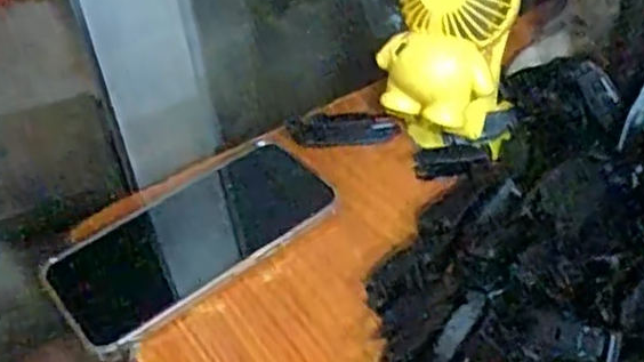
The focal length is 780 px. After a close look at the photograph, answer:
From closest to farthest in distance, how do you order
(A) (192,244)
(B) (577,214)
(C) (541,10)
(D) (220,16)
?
(B) (577,214) → (A) (192,244) → (C) (541,10) → (D) (220,16)

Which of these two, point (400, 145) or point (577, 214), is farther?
point (400, 145)

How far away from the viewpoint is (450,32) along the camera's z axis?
432mm

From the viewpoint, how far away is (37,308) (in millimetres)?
1193

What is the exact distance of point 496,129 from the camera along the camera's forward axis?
51.0 cm

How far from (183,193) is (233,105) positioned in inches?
14.08

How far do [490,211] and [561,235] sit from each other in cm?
5.1

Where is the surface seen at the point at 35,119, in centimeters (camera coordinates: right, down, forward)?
(-55.1, -12.0, 151.4)

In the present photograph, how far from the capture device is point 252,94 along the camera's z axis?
0.86m

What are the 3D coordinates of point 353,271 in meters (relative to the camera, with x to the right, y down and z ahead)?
(0.018, 0.052, 0.452)

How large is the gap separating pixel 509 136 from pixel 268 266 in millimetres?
180

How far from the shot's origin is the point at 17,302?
1.20 meters

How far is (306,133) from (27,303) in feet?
2.73

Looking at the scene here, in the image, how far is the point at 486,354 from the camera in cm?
35.5

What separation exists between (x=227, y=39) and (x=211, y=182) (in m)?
0.30

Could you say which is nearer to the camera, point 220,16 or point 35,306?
point 220,16

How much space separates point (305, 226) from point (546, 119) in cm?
16.9

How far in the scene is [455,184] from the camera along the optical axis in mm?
483

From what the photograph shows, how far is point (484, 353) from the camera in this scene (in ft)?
1.17

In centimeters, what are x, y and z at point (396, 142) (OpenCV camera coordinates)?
(5.1, -2.6, 52.4)

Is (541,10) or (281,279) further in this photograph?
(541,10)

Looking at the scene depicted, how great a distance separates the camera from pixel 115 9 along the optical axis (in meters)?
0.81

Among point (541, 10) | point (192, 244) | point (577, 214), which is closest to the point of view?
point (577, 214)
